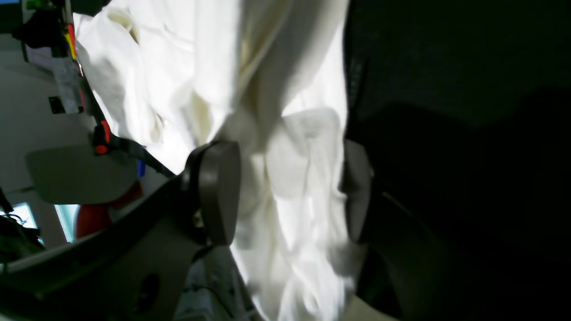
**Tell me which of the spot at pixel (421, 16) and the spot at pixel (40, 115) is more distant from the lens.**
The spot at pixel (40, 115) is the farther one.

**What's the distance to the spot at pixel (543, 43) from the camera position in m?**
About 0.063 metres.

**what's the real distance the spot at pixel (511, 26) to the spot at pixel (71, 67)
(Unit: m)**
Around 1.086 metres.

